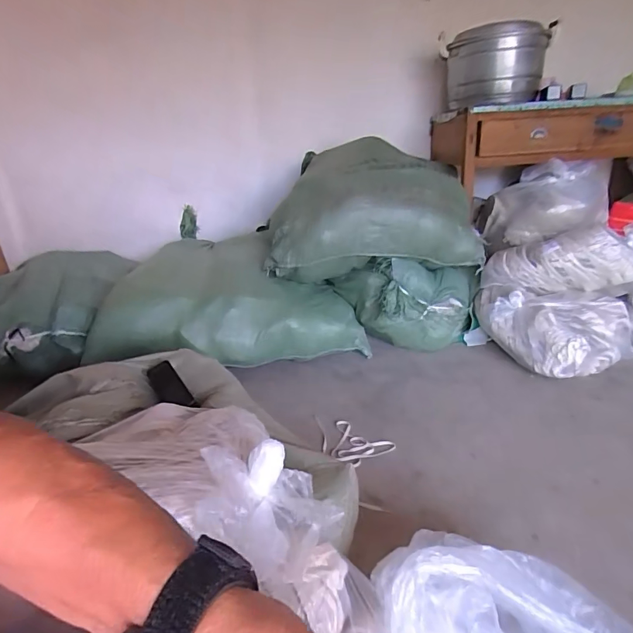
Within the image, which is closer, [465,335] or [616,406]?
[616,406]

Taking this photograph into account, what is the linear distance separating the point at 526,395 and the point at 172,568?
4.012ft

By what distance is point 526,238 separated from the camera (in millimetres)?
1567

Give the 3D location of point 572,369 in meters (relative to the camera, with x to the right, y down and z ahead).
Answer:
(0.754, 0.156, 1.236)

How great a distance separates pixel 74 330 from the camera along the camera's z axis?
140.1cm

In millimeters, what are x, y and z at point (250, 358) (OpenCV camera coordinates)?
(-216, 139, 1377)

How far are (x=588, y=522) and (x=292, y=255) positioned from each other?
3.431 ft

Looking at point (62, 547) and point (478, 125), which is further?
point (478, 125)

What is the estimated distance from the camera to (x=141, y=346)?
53.35 inches

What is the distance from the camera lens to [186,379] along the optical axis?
932 mm

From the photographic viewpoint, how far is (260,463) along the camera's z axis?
498mm

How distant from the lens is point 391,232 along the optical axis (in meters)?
1.43

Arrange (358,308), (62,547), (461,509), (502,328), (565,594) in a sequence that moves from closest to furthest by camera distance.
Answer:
(62,547) → (565,594) → (461,509) → (502,328) → (358,308)

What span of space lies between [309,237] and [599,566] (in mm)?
1114

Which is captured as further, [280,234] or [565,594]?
[280,234]

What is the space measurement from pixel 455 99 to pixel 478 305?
916 mm

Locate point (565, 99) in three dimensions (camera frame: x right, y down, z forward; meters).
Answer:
(0.956, -0.835, 1.611)

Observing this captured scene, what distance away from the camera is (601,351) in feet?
4.06

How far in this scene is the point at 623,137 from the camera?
1.60m

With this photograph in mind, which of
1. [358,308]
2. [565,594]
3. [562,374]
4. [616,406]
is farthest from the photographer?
[358,308]

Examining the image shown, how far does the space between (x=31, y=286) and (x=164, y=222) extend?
0.89 metres

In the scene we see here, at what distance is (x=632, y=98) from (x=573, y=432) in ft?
4.42

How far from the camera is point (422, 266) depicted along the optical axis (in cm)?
151.3
